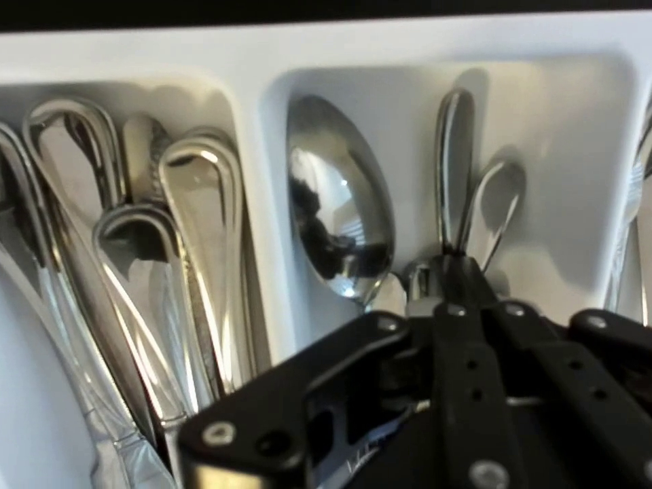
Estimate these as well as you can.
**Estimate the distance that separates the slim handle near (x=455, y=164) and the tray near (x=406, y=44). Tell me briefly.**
approx 5.3 centimeters

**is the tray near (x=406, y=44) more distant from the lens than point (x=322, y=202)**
no

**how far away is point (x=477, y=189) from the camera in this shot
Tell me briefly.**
I'd say 15.9 centimeters.

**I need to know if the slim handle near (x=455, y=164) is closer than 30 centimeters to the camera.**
yes

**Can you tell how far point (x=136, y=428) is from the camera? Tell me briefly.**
Roughly 19.0 centimeters from the viewpoint.

